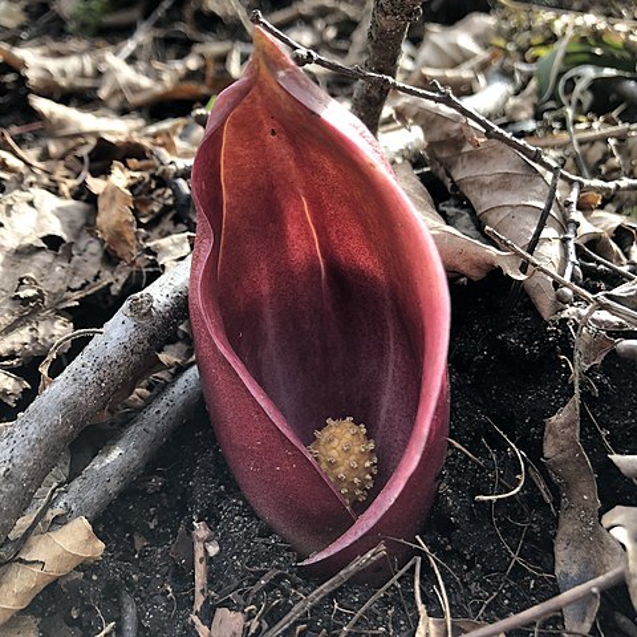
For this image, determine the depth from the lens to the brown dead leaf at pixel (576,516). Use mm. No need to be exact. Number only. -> 293
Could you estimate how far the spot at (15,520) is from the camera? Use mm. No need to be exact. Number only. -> 285
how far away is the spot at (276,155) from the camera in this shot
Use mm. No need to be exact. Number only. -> 293
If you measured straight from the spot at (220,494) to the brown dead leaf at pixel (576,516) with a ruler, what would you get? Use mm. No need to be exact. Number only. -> 80
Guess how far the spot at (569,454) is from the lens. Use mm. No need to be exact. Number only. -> 296
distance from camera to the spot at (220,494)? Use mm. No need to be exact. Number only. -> 311
